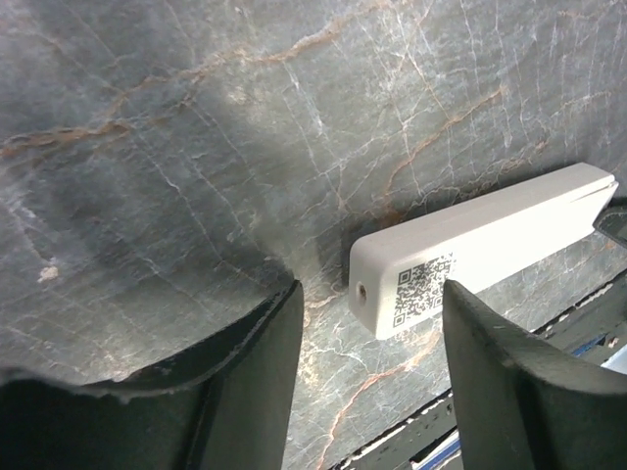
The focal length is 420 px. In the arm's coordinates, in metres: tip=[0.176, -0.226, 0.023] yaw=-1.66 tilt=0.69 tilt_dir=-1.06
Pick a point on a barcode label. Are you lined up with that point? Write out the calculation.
Barcode label: pixel (420, 279)
Going straight down, the gripper lands at: (371, 289)
Gap right in the image ≈ 0.016 m
Gap up in the image ≈ 0.003 m
Image right, in the arm's axes = (cos(yaw), sin(yaw)) = (cos(-1.66), sin(-1.66)) = (-0.089, -0.996)
Image up, in the arm's axes = (-sin(yaw), cos(yaw)) = (0.996, -0.089)
Move = gap right × image right + gap up × image up = 0.016 × (-0.089, -0.996) + 0.003 × (0.996, -0.089) = (0.002, -0.016) m
Target = tip + move = (0.176, -0.226) + (0.002, -0.016) = (0.178, -0.242) m
Distance to move = √(0.002² + (-0.016)²) = 0.016 m
Lined up (within 0.02 m)? 0.016 < 0.02, so yes
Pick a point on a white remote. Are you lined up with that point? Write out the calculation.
White remote: pixel (469, 244)
Going straight down, the gripper lands at: (371, 289)
Gap right in the image ≈ 0.038 m
Gap up in the image ≈ 0.009 m
Image right, in the arm's axes = (cos(yaw), sin(yaw)) = (cos(-1.66), sin(-1.66)) = (-0.089, -0.996)
Image up, in the arm's axes = (-sin(yaw), cos(yaw)) = (0.996, -0.089)
Move = gap right × image right + gap up × image up = 0.038 × (-0.089, -0.996) + 0.009 × (0.996, -0.089) = (0.006, -0.039) m
Target = tip + move = (0.176, -0.226) + (0.006, -0.039) = (0.182, -0.265) m
Distance to move = √(0.006² + (-0.039)²) = 0.039 m
Lined up (within 0.02 m)? 0.039 ≥ 0.02, so no
